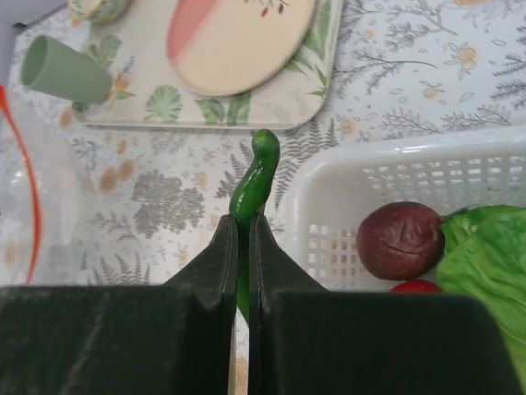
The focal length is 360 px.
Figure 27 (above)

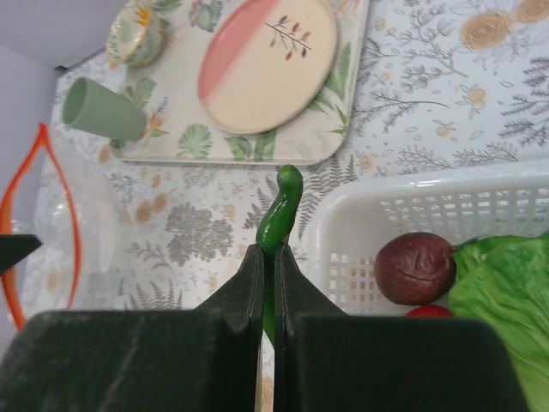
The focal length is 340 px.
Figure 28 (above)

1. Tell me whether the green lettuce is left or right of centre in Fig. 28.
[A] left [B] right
[B] right
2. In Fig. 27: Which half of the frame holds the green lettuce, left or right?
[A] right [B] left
[A] right
